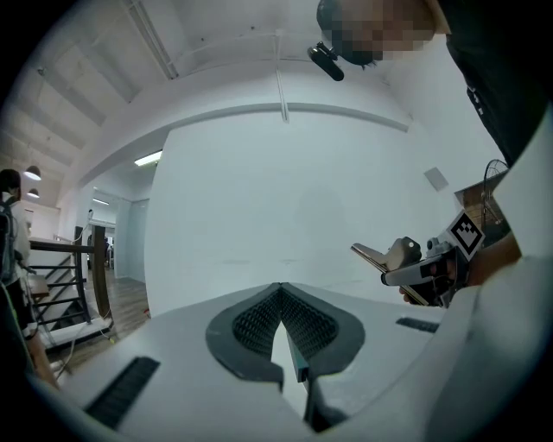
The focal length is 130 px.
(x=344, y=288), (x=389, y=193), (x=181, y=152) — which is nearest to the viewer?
(x=344, y=288)

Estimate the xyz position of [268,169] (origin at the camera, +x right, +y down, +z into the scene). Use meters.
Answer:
(-0.055, -0.303, 0.757)

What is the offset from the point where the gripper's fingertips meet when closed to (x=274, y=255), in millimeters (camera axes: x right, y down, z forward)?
(-24, 137, 555)

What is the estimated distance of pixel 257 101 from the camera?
0.80m

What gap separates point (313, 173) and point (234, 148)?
0.54m

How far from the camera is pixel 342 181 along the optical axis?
0.74 m

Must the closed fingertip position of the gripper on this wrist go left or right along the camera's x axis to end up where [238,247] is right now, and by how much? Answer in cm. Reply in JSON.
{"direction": "left", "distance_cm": 21.5}

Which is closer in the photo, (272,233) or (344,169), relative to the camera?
(272,233)

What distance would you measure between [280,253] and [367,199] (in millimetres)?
631

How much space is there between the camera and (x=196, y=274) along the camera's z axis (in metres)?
0.65

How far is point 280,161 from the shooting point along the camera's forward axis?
2.511ft

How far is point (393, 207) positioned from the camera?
0.71 metres

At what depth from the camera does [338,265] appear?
0.65 m

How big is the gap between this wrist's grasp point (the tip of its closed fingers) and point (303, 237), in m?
0.59

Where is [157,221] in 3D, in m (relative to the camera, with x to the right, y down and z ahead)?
(-0.819, 0.012, 0.709)

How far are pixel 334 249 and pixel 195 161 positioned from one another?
1.06m

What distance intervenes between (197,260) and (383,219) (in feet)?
3.80

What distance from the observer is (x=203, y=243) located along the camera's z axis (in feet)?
2.24

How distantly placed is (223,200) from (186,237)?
12.72 inches

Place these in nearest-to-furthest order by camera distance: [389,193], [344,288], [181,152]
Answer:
[344,288] → [389,193] → [181,152]

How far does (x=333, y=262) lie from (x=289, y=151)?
2.351 ft

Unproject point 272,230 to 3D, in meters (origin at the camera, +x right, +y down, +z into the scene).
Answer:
(-0.025, 0.060, 0.690)

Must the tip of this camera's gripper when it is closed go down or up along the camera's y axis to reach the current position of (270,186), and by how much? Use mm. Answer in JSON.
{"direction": "up", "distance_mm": 248}

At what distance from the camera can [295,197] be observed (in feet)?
2.37

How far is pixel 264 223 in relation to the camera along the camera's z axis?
698mm

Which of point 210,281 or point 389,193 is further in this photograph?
point 389,193

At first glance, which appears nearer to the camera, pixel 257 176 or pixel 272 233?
pixel 272 233
